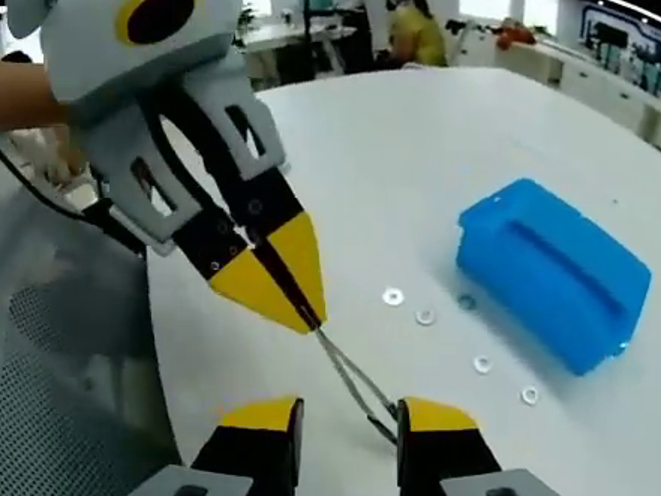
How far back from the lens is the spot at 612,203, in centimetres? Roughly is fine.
33

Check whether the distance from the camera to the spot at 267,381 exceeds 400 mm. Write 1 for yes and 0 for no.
0

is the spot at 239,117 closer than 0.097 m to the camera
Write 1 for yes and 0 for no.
0

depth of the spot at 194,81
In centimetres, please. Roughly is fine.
11

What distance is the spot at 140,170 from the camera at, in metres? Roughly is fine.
0.10

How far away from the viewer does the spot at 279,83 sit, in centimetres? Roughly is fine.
256

